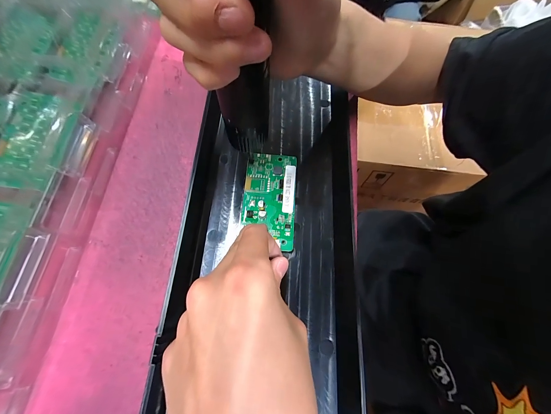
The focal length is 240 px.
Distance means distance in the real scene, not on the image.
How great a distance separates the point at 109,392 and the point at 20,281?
0.333ft

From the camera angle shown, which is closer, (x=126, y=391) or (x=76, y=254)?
(x=126, y=391)

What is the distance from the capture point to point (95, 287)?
19.6 centimetres

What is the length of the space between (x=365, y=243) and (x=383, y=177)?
259 millimetres

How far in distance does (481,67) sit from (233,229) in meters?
0.274

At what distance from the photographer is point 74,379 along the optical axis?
17.2 centimetres

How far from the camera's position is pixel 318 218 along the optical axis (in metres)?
0.225

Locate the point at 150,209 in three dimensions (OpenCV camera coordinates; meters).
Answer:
(-0.117, 0.002, 0.222)

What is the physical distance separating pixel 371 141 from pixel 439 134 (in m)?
0.185

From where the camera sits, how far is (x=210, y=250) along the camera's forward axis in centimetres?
20.7

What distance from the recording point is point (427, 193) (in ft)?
2.107

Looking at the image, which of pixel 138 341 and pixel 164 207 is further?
pixel 164 207

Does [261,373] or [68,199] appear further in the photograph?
[68,199]

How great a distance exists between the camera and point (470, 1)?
0.832m

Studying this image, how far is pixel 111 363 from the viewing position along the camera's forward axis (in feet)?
0.580

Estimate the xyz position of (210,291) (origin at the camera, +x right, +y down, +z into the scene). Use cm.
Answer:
(-3.1, 3.9, 11.1)

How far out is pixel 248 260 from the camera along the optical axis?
0.392 ft

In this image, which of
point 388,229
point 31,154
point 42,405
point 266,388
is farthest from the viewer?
point 388,229

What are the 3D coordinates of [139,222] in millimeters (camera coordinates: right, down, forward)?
(-124, 15, 217)

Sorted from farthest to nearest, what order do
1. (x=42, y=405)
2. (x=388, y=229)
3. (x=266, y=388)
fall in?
1. (x=388, y=229)
2. (x=42, y=405)
3. (x=266, y=388)

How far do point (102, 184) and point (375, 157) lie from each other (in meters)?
0.522

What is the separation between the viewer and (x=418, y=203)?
70.3 cm

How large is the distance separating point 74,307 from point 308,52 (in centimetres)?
25.6
